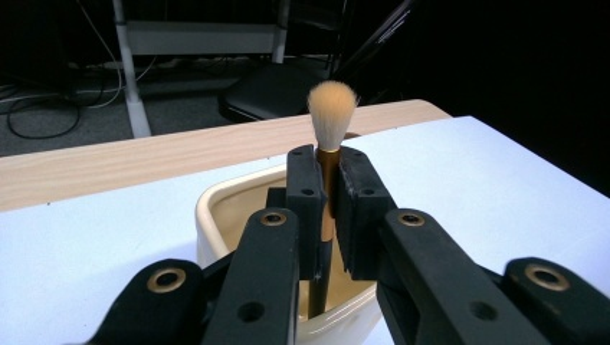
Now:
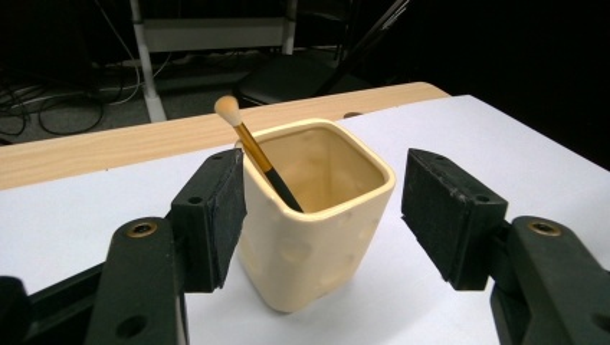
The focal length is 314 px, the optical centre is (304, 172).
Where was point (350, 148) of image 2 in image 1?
hidden
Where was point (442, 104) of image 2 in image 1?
[443, 126]
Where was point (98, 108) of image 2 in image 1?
[75, 111]
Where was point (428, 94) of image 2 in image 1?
[427, 114]
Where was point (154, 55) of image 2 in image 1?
[138, 58]
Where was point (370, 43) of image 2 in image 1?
[365, 56]
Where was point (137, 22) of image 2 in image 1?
[120, 23]
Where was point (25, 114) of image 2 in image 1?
out of view
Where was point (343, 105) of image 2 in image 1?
hidden
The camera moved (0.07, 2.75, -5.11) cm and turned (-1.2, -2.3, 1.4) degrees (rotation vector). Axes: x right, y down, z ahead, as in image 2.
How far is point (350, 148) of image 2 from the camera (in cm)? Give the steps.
In image 1: hidden, so can't triangulate
Estimated depth ~ 21.7 cm
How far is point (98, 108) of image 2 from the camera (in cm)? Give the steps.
In image 1: (75, 111)
Lens distortion: small
Without the rotation = (75, 111) rotated by (1.2, 2.3, -1.4) degrees = (91, 111)
Parallax in x = 91 - 98 = -7 px, too small to triangulate
Estimated depth ~ 147.4 cm
